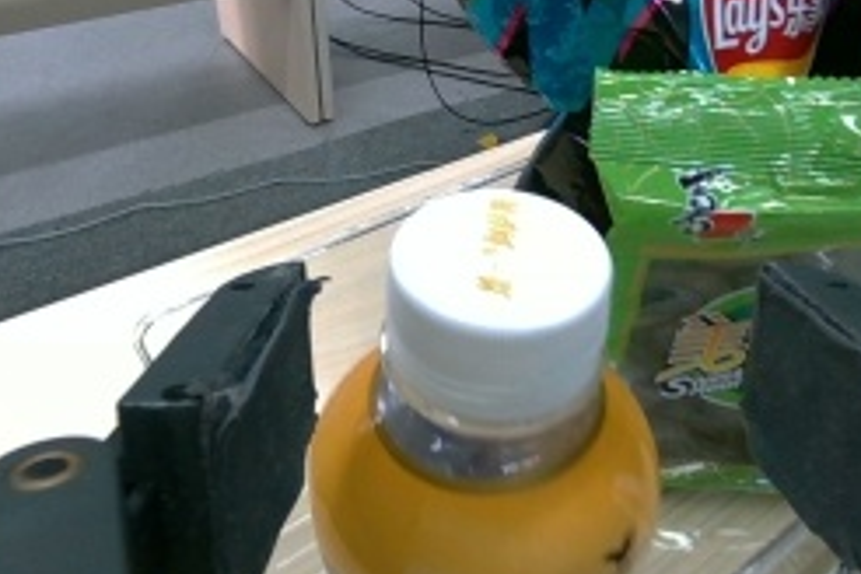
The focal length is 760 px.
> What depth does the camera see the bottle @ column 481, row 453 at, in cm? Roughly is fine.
10 centimeters
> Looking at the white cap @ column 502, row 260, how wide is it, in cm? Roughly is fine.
3 centimeters
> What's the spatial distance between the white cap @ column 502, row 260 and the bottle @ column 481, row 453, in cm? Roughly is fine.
3 centimeters
